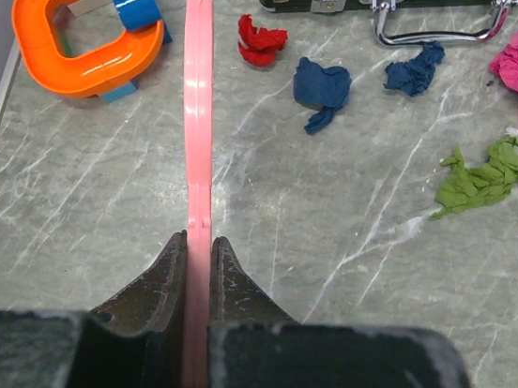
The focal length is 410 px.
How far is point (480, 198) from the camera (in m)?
0.33
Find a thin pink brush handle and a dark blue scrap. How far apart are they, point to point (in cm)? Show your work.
Thin pink brush handle: at (198, 31), depth ≈ 11.9 cm
Dark blue scrap: at (320, 82), depth ≈ 34.4 cm
Gap across the image ≈ 10.3 cm
Depth gap = 34.4 − 11.9 = 22.5 cm
Straight-line distance = √(gap across the image² + depth gap²) = √(10.3² + 22.5²) = 24.7 cm
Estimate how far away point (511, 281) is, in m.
0.32
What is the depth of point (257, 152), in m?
0.36
